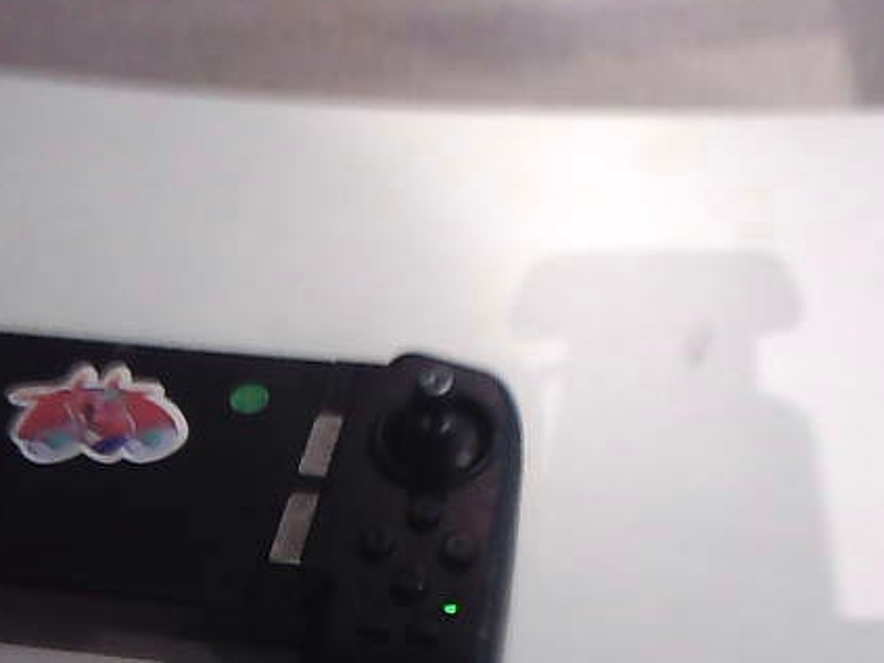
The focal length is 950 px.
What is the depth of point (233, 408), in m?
0.250
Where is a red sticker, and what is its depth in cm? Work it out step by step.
Pixel: (95, 419)
Opposite edges: (15, 414), (182, 414)
Span in the image = 182 - 15 = 167 px
Physical span ~ 4.3 cm
Distance = focal length * physical span / span in the image = 950 * 4.3 / 167 = 24.5 cm
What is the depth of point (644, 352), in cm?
29.1
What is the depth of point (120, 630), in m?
0.242
